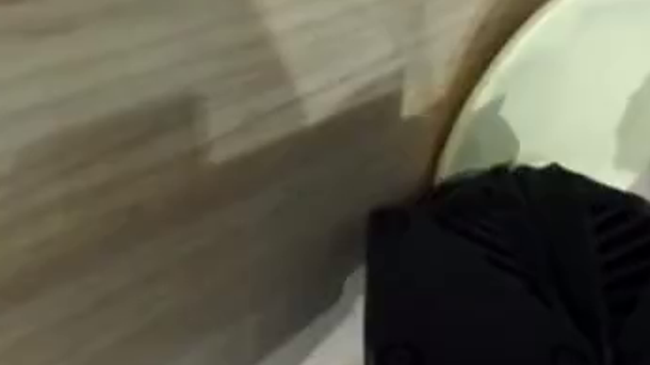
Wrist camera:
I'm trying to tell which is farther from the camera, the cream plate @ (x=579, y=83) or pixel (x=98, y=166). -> cream plate @ (x=579, y=83)
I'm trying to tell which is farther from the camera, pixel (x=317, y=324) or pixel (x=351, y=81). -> pixel (x=317, y=324)
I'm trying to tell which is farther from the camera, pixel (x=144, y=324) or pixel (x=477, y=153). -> pixel (x=477, y=153)
